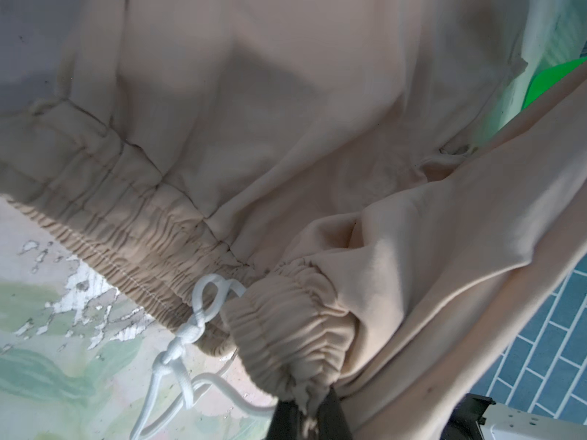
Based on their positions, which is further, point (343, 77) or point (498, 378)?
point (498, 378)

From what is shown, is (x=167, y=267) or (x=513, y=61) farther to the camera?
(x=513, y=61)

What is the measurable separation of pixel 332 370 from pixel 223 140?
133 millimetres

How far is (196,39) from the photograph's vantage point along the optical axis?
137mm

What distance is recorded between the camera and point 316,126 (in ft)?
0.612

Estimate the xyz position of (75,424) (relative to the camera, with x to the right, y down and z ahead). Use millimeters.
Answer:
(-144, 126, 162)

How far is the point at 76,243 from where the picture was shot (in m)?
0.125

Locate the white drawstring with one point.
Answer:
[191,336]

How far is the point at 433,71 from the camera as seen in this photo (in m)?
0.252

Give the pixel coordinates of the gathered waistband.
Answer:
[294, 343]

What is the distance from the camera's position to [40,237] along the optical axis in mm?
131

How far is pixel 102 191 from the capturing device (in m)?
0.114

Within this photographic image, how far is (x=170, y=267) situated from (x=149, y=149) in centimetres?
6.1

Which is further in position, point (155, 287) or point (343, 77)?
point (343, 77)

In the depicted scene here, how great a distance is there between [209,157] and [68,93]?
62mm

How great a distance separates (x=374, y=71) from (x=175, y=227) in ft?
0.622

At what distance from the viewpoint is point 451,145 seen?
0.293 meters

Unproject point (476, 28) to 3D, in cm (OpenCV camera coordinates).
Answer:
(20.5, -19.9, 27.8)

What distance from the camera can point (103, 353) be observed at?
0.160m
